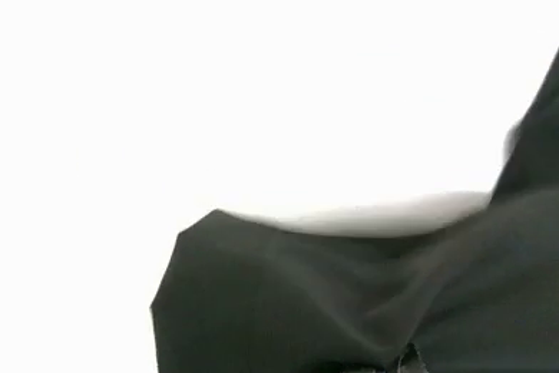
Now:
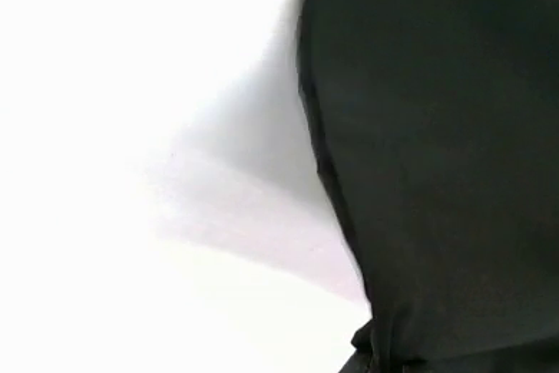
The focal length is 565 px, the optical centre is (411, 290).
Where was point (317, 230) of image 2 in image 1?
out of view
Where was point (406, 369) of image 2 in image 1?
on the gripper
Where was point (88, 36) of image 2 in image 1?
[127, 336]
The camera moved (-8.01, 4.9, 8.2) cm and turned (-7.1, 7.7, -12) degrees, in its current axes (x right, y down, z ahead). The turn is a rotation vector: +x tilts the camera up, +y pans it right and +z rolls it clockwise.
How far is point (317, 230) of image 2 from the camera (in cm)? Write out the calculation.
Same point in image 1: out of view, so can't triangulate
Depth by eye ≈ 30.1 cm
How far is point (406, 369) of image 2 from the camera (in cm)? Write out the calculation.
Same point in image 1: it moves with the camera, so can't triangulate
Depth by eye ≈ 11.9 cm
